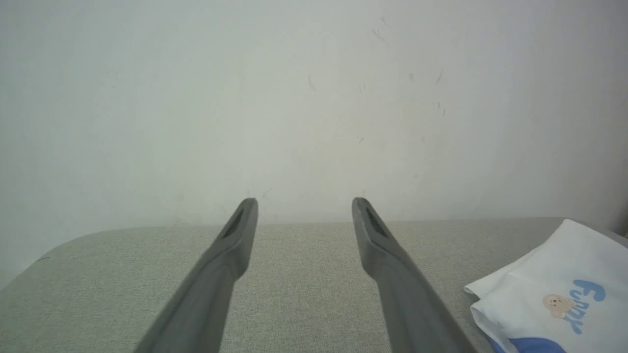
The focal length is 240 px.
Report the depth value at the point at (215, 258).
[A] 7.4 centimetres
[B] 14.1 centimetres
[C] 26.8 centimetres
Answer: A
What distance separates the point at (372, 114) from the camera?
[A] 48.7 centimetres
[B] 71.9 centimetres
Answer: A
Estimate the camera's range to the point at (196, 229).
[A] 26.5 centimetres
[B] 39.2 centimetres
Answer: B
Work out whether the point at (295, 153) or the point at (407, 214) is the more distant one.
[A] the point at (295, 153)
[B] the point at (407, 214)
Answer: B
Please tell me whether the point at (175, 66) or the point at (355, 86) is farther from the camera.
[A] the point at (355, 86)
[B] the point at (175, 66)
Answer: A
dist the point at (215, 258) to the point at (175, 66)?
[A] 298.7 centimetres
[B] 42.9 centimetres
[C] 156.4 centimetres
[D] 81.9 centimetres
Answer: B
